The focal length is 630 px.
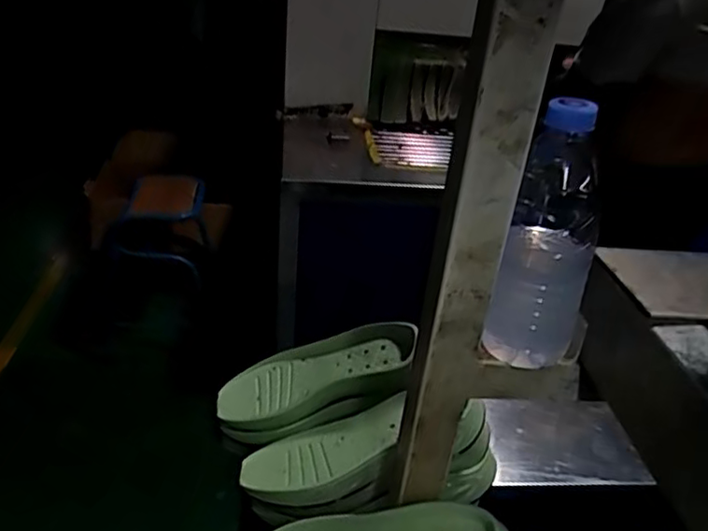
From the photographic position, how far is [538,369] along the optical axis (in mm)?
480

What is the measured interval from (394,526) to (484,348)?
182 mm

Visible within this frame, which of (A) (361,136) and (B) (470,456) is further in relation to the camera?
(A) (361,136)

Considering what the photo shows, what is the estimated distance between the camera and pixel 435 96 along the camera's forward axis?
2.049 m

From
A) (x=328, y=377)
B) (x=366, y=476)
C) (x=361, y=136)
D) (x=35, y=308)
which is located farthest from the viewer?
(x=35, y=308)

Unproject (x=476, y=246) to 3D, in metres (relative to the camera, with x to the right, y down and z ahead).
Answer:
(0.084, -0.013, 0.429)

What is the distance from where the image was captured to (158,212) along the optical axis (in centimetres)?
204.8

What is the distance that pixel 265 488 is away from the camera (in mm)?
640

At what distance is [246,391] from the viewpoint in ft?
2.536

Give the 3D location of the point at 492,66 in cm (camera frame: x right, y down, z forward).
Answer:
(8.5, -12.2, 38.6)

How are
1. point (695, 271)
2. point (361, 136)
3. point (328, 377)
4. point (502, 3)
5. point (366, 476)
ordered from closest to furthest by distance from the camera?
1. point (502, 3)
2. point (695, 271)
3. point (366, 476)
4. point (328, 377)
5. point (361, 136)

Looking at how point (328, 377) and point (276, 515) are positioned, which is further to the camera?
point (328, 377)

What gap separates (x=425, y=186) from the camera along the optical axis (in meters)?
1.467

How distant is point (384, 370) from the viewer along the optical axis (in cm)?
71.7

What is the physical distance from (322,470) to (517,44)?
0.469 metres

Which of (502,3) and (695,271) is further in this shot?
(695,271)

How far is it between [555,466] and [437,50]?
47.09 inches

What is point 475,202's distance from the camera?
0.404 m

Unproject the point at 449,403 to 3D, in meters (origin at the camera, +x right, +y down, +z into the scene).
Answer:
(0.076, 0.109, 0.499)

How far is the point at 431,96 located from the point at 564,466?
5.007 ft

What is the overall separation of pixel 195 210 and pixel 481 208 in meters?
1.677

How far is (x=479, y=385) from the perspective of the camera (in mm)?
492

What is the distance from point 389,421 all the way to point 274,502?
145 mm
